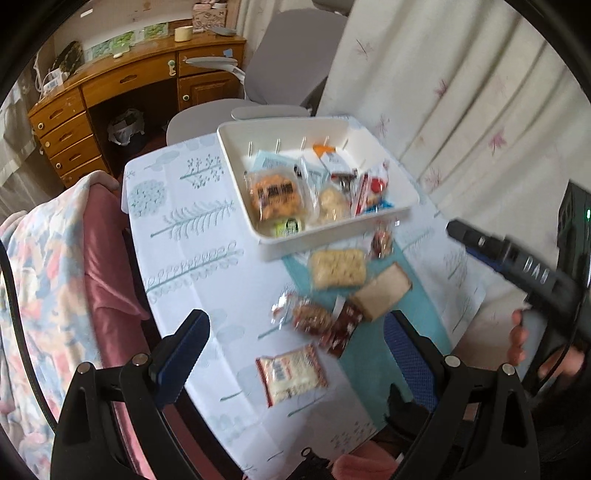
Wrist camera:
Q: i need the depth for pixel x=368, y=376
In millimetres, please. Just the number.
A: 300
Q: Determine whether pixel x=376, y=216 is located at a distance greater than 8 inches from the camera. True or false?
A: True.
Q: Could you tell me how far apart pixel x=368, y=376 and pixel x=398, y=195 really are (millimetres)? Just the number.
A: 340
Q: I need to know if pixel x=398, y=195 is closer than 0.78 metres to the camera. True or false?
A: True.
